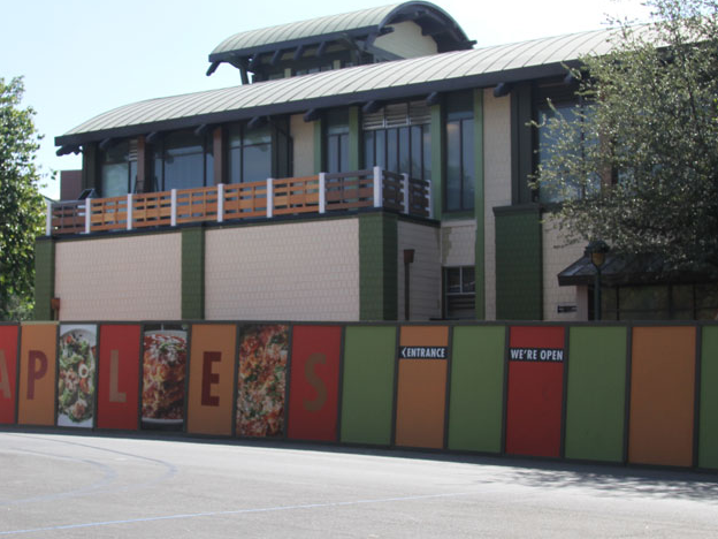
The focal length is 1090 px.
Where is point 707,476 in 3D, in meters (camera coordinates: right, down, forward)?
(5.46, 3.24, 17.48)

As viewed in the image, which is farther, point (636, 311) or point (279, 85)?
point (279, 85)

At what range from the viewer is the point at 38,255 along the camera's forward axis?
36.0 m

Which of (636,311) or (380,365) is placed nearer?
(380,365)

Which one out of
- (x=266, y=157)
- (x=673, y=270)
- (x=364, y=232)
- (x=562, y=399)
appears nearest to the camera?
(x=562, y=399)

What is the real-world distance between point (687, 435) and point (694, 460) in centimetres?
40

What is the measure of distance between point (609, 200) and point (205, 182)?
16.4 m

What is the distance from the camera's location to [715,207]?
21.0m

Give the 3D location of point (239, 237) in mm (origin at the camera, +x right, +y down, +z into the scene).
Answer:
(-3516, -935, 32142)

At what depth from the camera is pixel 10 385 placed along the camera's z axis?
92.6 feet

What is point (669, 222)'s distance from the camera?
73.3 ft

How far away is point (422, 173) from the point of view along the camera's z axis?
106 feet

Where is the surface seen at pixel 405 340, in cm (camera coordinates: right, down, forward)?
(93, 141, 2195)

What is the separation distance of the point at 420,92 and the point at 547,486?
59.8 feet

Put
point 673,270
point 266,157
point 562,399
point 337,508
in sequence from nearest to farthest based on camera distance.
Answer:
1. point 337,508
2. point 562,399
3. point 673,270
4. point 266,157

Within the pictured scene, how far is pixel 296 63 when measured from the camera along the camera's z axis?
46482 millimetres

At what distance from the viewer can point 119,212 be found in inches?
1380

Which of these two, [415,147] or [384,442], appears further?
[415,147]

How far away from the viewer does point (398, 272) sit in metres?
30.0

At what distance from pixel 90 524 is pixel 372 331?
1250 cm

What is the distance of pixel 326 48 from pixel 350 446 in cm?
2638

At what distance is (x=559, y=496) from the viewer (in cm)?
1364

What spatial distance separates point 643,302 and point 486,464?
9.64 metres
